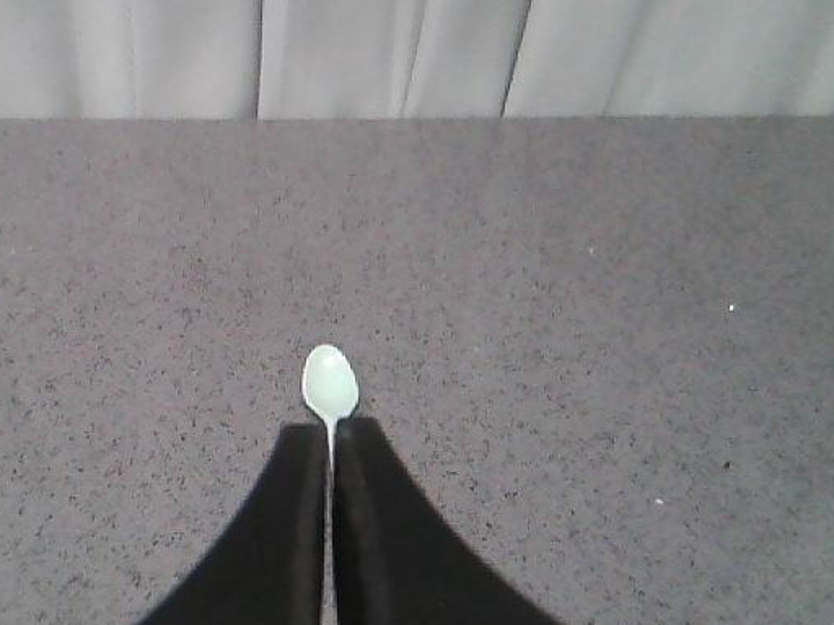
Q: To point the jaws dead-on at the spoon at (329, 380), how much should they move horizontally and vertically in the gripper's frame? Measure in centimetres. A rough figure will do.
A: 1 centimetre to the right; 16 centimetres down.
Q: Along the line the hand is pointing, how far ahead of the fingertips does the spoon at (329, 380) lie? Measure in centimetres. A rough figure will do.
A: Around 32 centimetres.
